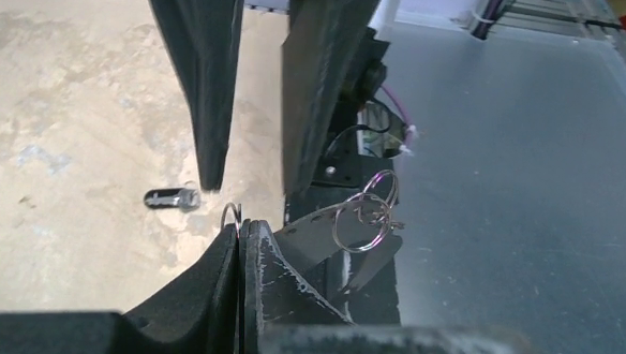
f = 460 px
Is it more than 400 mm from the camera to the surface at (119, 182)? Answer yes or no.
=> Yes.
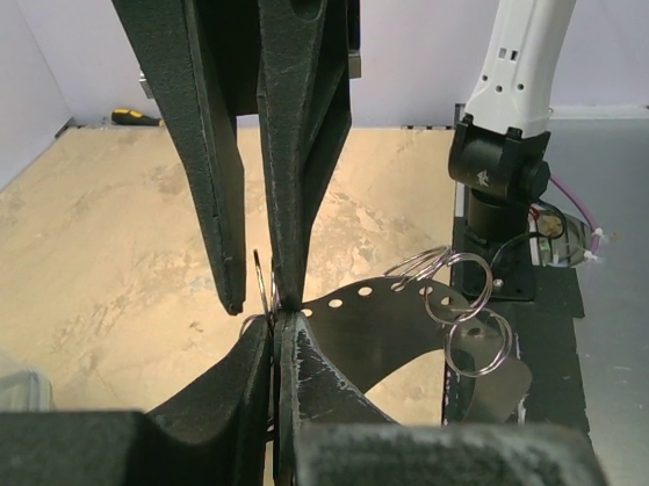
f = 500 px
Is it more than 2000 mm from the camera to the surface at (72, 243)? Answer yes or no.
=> No.
